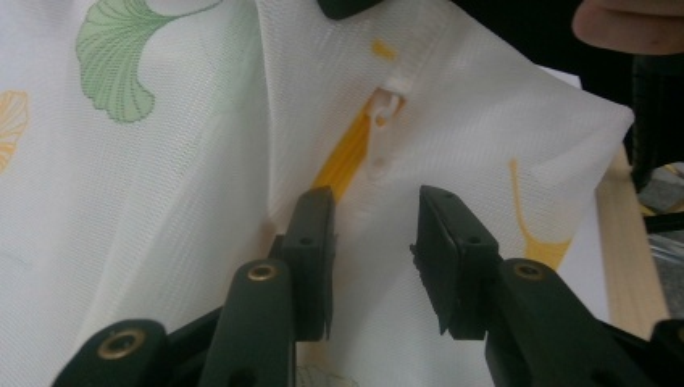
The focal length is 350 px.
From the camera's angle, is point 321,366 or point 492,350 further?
point 321,366

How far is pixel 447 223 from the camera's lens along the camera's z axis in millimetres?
81

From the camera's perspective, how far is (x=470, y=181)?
118mm

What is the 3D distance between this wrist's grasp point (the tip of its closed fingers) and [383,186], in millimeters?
11

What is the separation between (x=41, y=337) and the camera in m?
0.093

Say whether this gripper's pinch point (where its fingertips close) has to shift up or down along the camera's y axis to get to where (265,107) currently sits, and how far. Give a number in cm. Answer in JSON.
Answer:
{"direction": "up", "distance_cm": 3.0}

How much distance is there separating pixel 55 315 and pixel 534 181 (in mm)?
152

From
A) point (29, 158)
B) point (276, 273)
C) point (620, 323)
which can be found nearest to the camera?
point (276, 273)

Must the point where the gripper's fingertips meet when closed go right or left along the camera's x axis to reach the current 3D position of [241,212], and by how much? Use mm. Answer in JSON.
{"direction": "left", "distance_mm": 38}

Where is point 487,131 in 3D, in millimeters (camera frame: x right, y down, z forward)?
(51, -21, 121)

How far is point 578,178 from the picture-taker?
0.120 meters

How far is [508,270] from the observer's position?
0.068 meters

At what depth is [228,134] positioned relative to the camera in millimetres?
95

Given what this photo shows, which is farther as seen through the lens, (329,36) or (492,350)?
(329,36)

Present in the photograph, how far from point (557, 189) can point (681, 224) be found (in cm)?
124.0

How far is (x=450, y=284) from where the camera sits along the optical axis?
0.076 m

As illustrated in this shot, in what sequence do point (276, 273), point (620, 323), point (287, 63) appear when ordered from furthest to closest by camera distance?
point (620, 323) → point (287, 63) → point (276, 273)

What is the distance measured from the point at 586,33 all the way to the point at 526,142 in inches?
1.89

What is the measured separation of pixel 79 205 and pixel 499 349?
117 mm

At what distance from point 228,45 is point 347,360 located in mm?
105

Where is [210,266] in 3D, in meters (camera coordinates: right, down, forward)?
(-0.034, 0.019, 0.090)

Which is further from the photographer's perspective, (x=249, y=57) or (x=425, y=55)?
(x=425, y=55)

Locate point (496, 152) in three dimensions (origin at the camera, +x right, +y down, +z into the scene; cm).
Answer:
(5.3, -1.4, 11.9)

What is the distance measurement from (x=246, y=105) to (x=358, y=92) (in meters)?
0.045

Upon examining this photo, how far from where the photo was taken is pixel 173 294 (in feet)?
0.282

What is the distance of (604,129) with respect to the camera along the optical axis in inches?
4.85

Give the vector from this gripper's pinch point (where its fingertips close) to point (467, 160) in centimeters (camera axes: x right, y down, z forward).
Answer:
(3.3, -1.8, 0.7)
